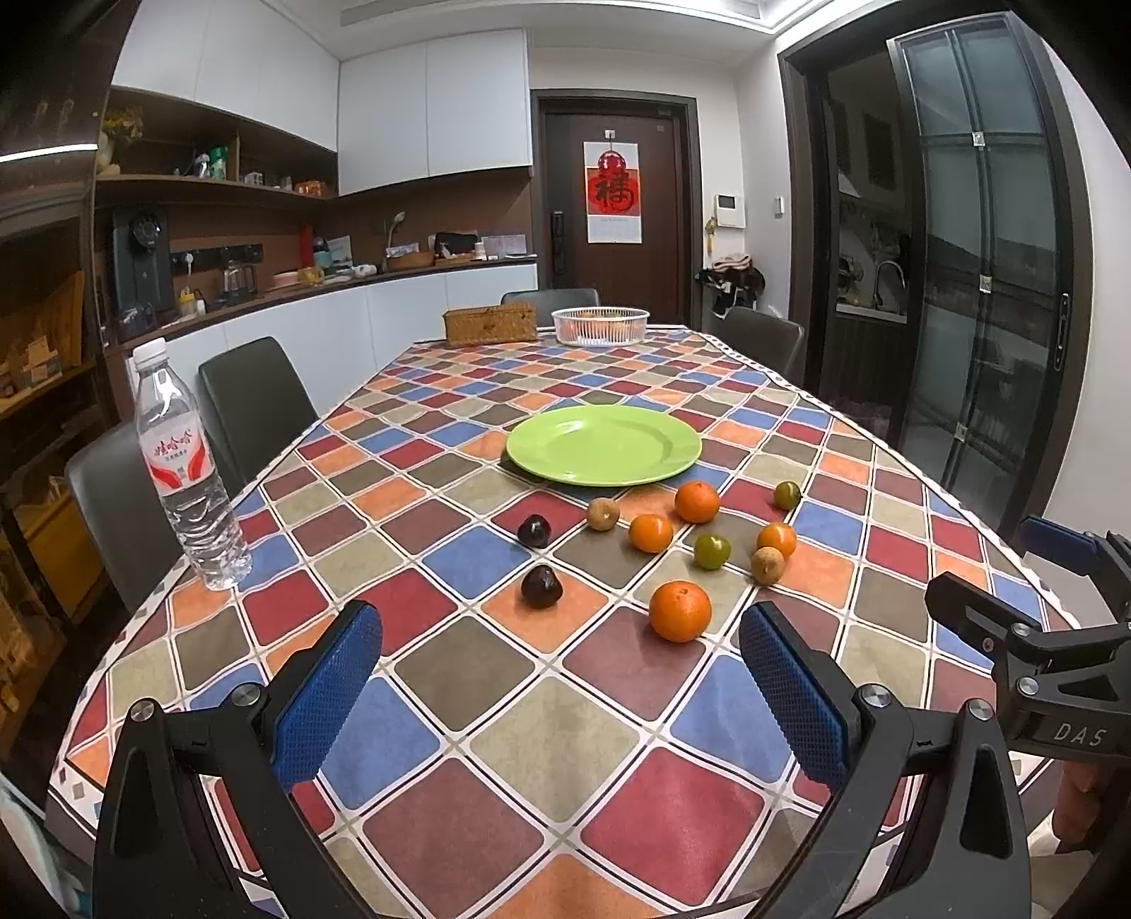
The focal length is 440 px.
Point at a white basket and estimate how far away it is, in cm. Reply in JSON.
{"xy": [599, 326], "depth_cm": 103.4}
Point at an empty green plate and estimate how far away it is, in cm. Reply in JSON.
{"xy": [605, 444], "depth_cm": 50.9}
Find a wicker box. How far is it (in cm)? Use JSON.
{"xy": [490, 324], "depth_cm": 110.8}
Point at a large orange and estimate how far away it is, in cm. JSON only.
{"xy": [681, 610], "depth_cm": 24.4}
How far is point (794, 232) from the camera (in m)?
1.627
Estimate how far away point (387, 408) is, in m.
0.696
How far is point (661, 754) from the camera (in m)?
0.187
